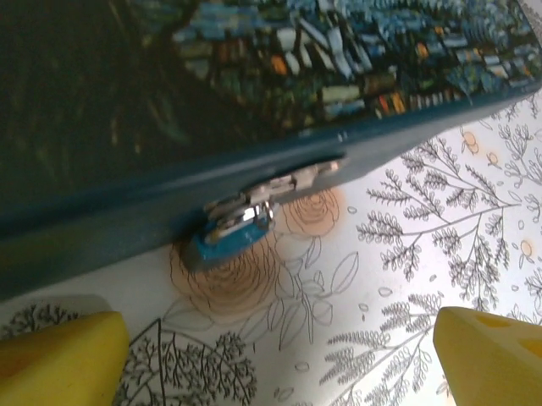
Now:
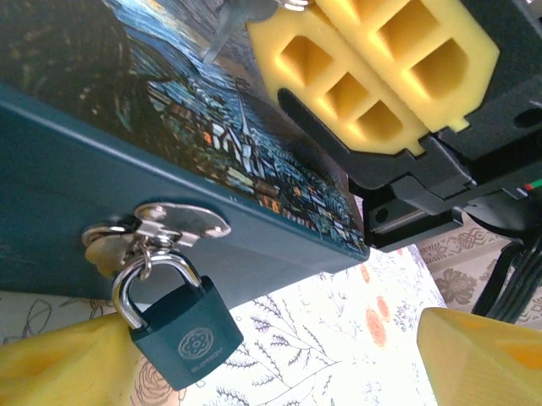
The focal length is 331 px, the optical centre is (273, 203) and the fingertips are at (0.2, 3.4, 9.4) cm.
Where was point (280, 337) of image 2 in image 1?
[437, 177]
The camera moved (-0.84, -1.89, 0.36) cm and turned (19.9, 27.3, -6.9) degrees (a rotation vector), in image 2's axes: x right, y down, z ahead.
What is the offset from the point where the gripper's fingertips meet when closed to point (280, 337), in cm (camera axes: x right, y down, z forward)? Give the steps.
Same point in image 1: (437, 177)
Lens distortion: small
With the camera's turn undone = (437, 177) rotated by (-19.9, -27.3, 6.9) degrees = (264, 302)
Parallax in y = 302 - 337 = -35 px
Pixels from centre = 302 - 203 = 99 px
Depth = (focal length · move down - pixels from centre · move ahead) / parallax = (331 · (-1.89) - 99 · 0.36) / (-35) = (-625.59 - 35.64) / (-35) = -661.23 / (-35) = 18.9 cm
Right of the camera = (x - centre x) · depth / focal length = (280 - 273) · 18.9 / 331 = 0.4 cm
Down from the camera = (y - centre y) · depth / focal length = (337 - 203) · 18.9 / 331 = 7.7 cm
Offset = (right, down, depth) - fingertips = (0.4, 7.7, 18.9) - (0.2, 3.4, 9.4) = (0.2, 4.3, 9.5) cm
Would closing now pinch that exact spot? no
